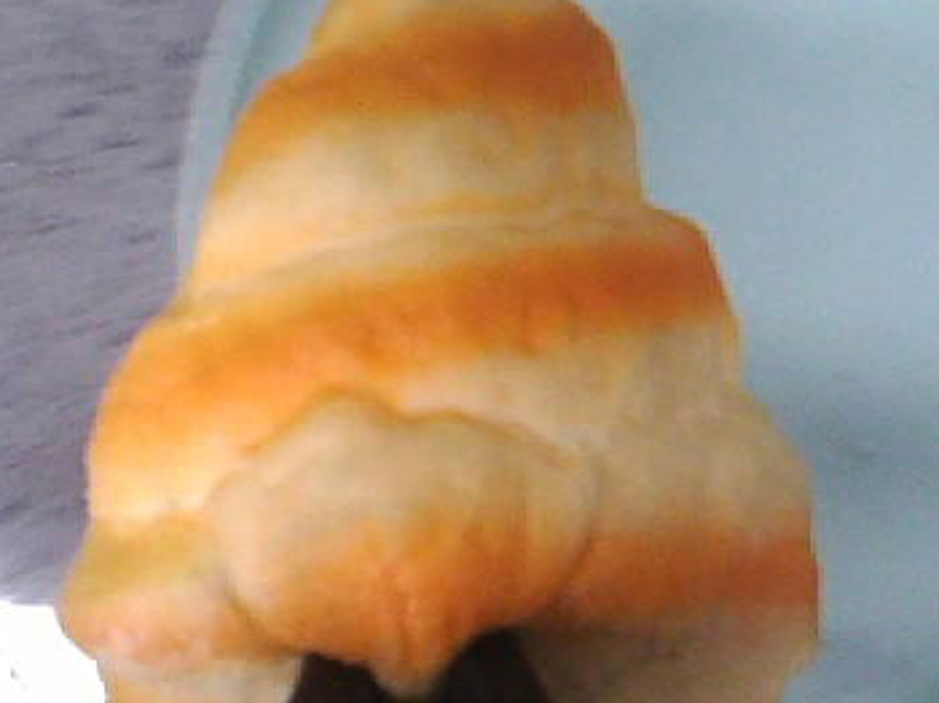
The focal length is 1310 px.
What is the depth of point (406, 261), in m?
0.12
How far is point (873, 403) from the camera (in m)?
0.26
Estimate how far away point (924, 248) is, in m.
0.26
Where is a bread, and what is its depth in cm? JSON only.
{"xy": [433, 403], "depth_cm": 11.0}
